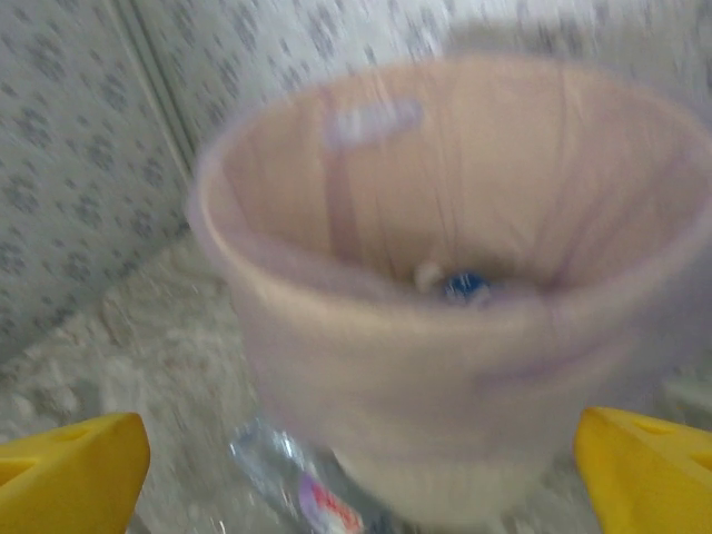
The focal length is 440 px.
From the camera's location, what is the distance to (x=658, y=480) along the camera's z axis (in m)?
0.07

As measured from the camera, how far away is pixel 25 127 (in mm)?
537

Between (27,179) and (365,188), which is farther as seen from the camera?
(27,179)

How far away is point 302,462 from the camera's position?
0.37 m

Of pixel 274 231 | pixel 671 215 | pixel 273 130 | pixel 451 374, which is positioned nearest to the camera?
pixel 451 374

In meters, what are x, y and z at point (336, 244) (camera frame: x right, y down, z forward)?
(-0.019, -0.021, 0.391)

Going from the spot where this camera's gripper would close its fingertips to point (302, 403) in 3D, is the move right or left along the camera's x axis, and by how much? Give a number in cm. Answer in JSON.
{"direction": "left", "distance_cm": 2.5}

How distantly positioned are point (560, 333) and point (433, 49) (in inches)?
12.98

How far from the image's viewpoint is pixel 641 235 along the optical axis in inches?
10.26

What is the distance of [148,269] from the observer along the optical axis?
66.4 centimetres

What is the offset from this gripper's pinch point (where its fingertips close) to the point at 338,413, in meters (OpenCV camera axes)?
(-0.009, 0.025, 0.086)

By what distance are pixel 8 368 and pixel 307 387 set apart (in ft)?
1.88

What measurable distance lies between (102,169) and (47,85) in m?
0.12

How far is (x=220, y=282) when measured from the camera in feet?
2.04

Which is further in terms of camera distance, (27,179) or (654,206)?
(27,179)

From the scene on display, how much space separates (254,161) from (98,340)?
1.394 feet

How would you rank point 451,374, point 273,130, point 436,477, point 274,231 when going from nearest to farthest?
point 451,374
point 436,477
point 273,130
point 274,231

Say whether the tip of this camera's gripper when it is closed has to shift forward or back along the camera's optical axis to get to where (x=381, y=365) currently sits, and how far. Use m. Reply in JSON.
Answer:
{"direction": "forward", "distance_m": 0.061}

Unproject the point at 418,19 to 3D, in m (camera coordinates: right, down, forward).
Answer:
(0.054, -0.219, 0.381)

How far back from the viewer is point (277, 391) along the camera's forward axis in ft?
0.65

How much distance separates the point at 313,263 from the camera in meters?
0.18

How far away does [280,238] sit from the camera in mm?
333

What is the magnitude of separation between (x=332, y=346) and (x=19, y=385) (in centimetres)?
56.4

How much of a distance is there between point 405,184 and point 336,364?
0.25 meters

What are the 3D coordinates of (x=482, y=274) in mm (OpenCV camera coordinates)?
(125, 7, 435)

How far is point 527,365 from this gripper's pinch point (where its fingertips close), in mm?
81

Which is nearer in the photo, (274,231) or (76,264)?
(274,231)
